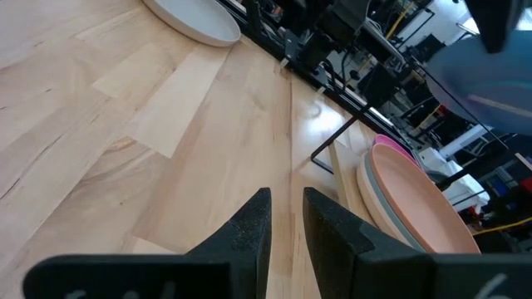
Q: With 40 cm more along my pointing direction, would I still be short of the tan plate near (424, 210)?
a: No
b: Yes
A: a
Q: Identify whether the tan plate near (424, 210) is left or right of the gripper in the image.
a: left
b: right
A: b
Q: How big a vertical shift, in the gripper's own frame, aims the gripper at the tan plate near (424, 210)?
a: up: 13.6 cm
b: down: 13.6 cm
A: b
